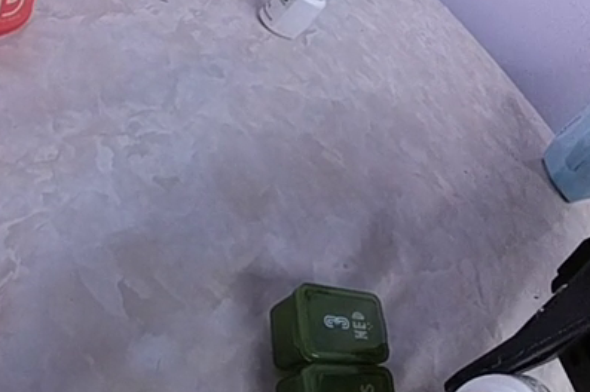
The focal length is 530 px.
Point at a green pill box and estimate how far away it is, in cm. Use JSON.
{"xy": [324, 324], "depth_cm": 18.2}
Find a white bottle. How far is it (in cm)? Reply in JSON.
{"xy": [299, 2], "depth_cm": 29.4}
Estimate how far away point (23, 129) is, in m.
0.189
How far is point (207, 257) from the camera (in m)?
0.205
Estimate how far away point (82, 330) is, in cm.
16.4
